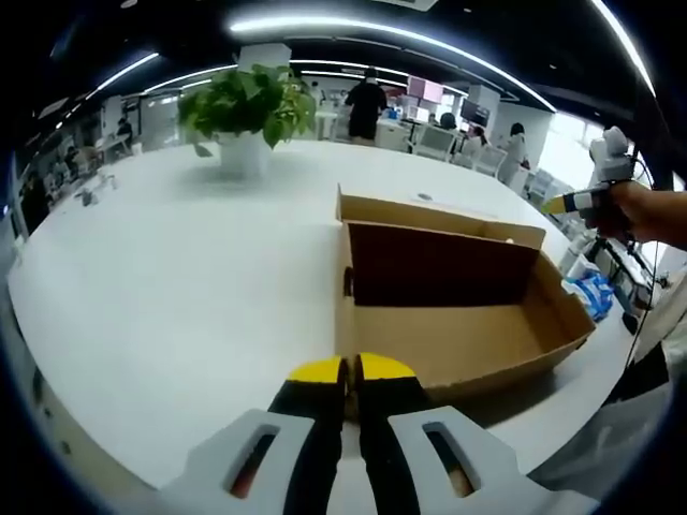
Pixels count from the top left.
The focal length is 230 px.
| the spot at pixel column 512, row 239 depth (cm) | 31.9 |
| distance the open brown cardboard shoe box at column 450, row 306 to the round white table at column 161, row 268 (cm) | 39.8 |
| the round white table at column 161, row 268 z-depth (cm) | 23.7 |
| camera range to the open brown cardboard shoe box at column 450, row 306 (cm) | 26.2 |
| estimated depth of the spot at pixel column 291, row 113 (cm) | 45.5 |
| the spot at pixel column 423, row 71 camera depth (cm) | 432.4 |
